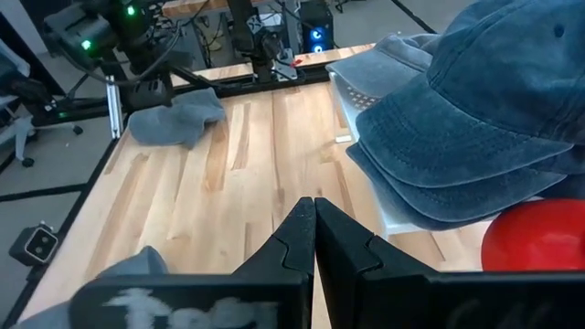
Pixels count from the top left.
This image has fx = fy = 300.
Roughly how far is point (386, 26) from point (89, 168) in the actual scene, in m? ~3.123 m
What's the camera's distance to point (292, 111), in m? ~0.707 m
I want to know how far point (249, 267) is from the camera. [m] ~0.060 m
What is the distance between point (528, 91) and point (249, 267), measured point to point, in m? ~0.225 m
How much distance separates the camera from point (386, 26), in m? ~3.232 m
need distance point (292, 111) to point (209, 242)
[m] ~0.368 m
